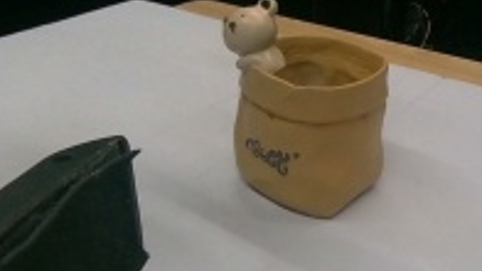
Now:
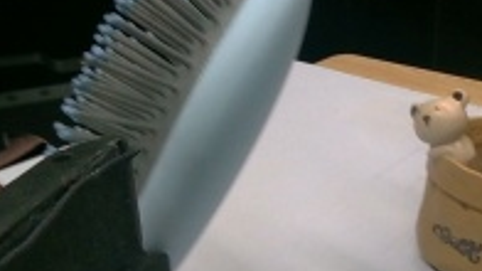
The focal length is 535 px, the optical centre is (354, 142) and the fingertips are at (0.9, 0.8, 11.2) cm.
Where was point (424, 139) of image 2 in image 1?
[233, 48]
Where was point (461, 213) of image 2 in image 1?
[268, 123]
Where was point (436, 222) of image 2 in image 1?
[248, 136]
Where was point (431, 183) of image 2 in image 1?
[243, 97]
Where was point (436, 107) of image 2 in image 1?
[243, 14]
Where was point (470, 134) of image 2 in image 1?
[285, 48]
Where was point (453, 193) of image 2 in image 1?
[260, 103]
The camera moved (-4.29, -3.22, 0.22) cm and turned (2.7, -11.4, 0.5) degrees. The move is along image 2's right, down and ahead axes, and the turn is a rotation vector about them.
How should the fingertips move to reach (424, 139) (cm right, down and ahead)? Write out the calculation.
Same point in image 1: (233, 48)
Lens distortion: small
Without the rotation = (233, 48) rotated by (-2.7, 11.4, -0.5) degrees = (341, 76)
Shift in x = 341 - 424 = -83 px
Pixels from centre = 341 - 354 = -13 px
Depth = (focal length * move right - pixels from centre * move ahead) / shift = (535 * (-4.29) - (-13) * 0.22) / (-83) = (-2295.15 - (-2.86)) / (-83) = -2292.29 / (-83) = 27.6 cm
Right of the camera = (x - centre x) * depth / focal length = (424 - 354) * 27.6 / 535 = 3.6 cm
Down from the camera = (y - centre y) * depth / focal length = (139 - 142) * 27.6 / 535 = -0.2 cm
Offset = (right, down, depth) - fingertips = (3.6, -0.2, 27.6) - (0.9, 0.8, 11.2) = (2.7, -1.0, 16.4) cm
If I closed now, would that point be between the fingertips? no
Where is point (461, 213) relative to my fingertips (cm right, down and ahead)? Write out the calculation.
Same point in image 1: (268, 123)
Lens distortion: small
Without the rotation = (268, 123) rotated by (-2.7, 11.4, -0.5) degrees = (375, 149)
Shift in x = 375 - 461 = -86 px
Pixels from centre = 375 - 354 = 21 px
Depth = (focal length * move right - pixels from centre * move ahead) / shift = (535 * (-4.29) - 21 * 0.22) / (-86) = (-2295.15 - 4.62) / (-86) = -2299.77 / (-86) = 26.7 cm
Right of the camera = (x - centre x) * depth / focal length = (461 - 354) * 26.7 / 535 = 5.3 cm
Down from the camera = (y - centre y) * depth / focal length = (213 - 142) * 26.7 / 535 = 3.5 cm
Offset = (right, down, depth) - fingertips = (5.3, 3.5, 26.7) - (0.9, 0.8, 11.2) = (4.4, 2.7, 15.5) cm
If I closed now, would that point be between the fingertips? no
